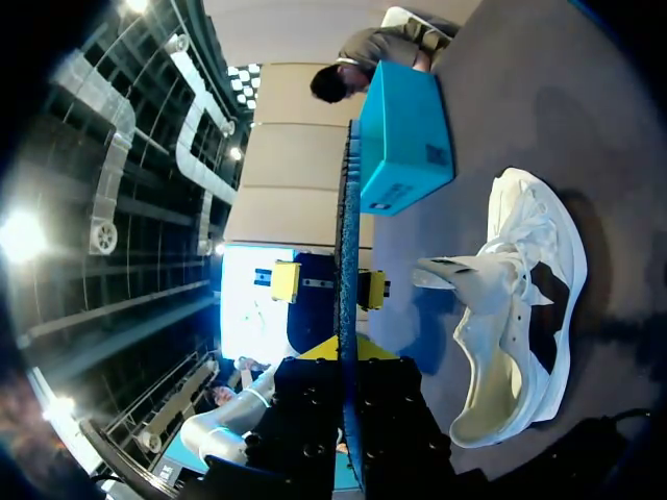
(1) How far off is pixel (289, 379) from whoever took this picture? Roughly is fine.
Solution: 7 cm or so.
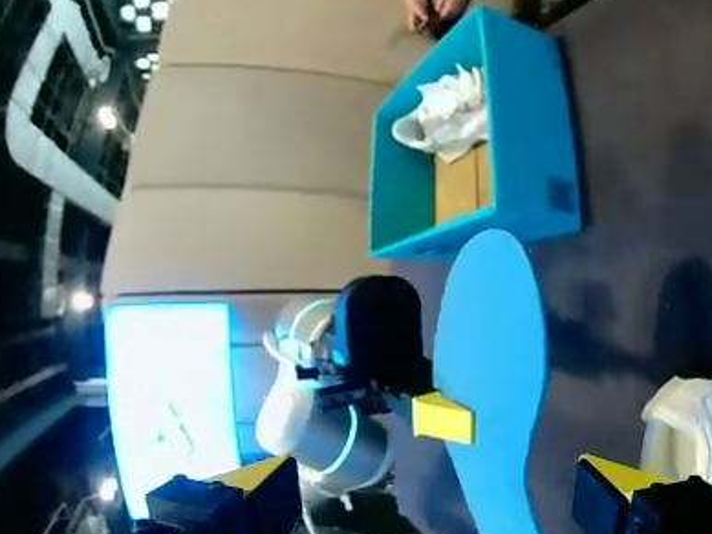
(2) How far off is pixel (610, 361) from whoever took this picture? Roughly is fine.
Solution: 36 cm or so.
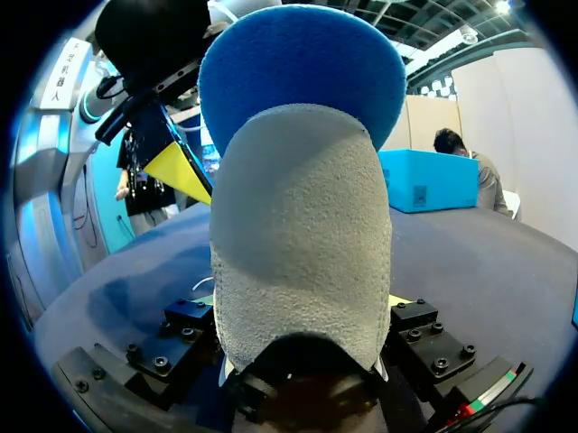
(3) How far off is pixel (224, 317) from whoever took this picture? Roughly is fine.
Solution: 6 cm or so.
